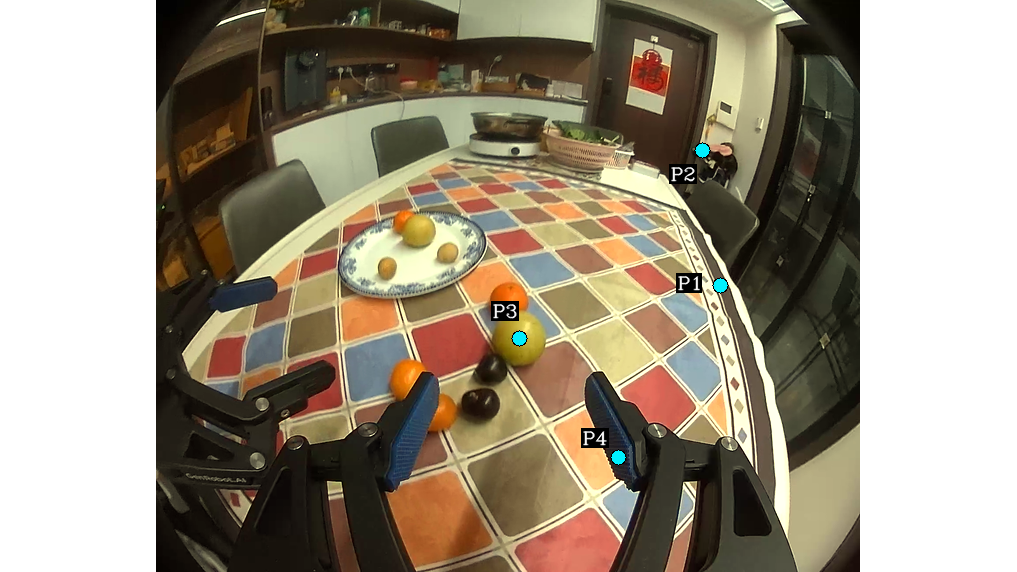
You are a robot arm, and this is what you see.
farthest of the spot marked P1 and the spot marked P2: the spot marked P2
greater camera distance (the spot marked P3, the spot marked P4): the spot marked P3
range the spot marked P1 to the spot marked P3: 40.5 centimeters
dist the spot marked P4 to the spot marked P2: 233.0 centimeters
